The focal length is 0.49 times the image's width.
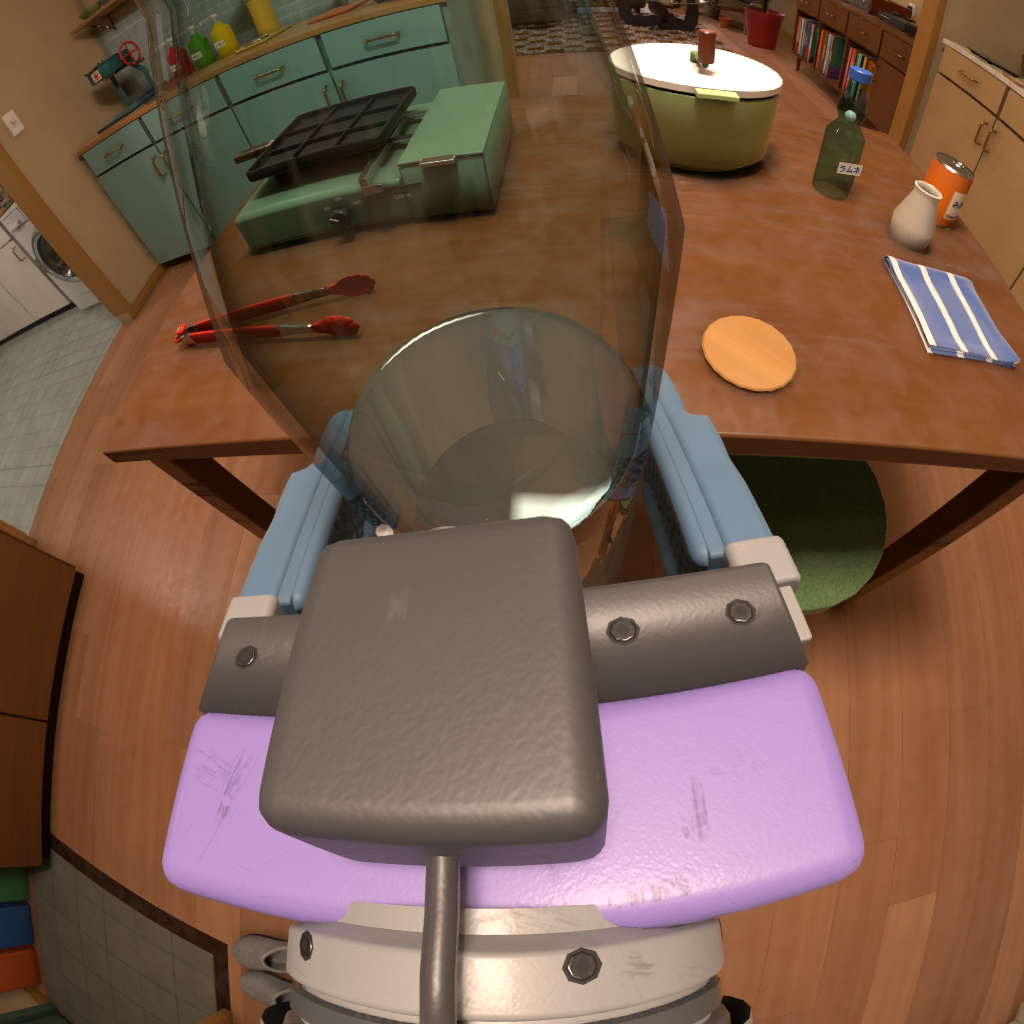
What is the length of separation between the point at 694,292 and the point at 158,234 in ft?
8.254

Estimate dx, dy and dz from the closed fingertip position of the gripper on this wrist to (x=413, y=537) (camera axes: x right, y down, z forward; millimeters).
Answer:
(-7, 31, -98)

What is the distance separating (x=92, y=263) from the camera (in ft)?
4.947

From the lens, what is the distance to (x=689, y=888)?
1.63 inches

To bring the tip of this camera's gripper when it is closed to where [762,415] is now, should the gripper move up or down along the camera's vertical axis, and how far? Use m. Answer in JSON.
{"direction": "up", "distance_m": 0.051}

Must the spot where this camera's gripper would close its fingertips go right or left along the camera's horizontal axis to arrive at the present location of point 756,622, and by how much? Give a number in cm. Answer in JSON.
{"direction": "right", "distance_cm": 3.9}

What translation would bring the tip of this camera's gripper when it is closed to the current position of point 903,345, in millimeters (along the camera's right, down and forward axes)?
(402, -141, 227)

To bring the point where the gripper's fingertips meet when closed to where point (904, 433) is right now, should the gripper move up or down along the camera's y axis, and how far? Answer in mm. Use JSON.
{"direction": "up", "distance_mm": 41}

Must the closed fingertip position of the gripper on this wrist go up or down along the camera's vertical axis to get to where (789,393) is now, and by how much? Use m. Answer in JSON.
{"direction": "up", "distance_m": 0.073}

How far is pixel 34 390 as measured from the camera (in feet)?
6.117

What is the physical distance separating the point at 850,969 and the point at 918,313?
1296mm

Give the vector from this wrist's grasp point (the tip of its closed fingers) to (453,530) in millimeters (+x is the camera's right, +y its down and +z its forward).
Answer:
(-3, 30, -98)

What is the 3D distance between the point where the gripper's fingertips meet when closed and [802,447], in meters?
0.327

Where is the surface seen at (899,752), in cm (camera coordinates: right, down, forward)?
(86.5, 53.7, 79.7)

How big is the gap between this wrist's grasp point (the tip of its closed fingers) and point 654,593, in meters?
0.096

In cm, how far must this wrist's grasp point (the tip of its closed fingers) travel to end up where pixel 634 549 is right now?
97.5

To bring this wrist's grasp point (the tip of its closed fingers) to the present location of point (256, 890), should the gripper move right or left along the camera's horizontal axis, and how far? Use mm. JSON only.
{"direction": "left", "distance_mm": 29}

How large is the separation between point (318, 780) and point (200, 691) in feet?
4.536

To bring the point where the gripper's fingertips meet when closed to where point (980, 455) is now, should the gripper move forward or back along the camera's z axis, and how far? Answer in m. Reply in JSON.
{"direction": "forward", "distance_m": 0.173}

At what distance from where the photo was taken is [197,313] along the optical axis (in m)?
0.549
